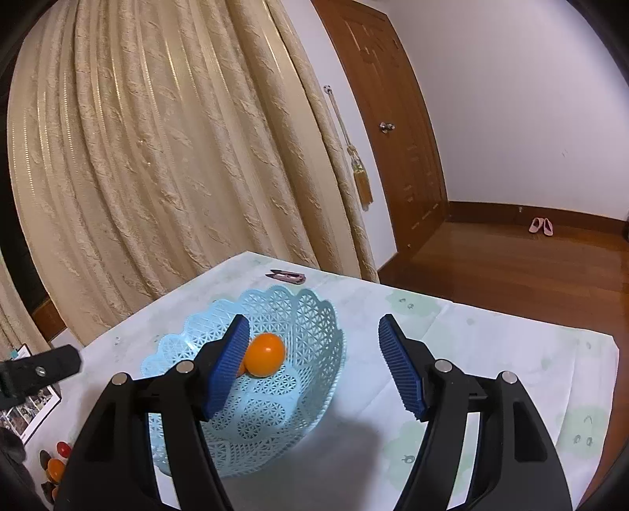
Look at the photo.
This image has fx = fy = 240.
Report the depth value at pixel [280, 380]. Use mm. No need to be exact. 201 mm
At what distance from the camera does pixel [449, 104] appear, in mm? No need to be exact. 1542 mm
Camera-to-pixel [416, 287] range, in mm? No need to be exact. 1424 mm
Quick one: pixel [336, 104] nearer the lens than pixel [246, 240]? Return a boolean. False
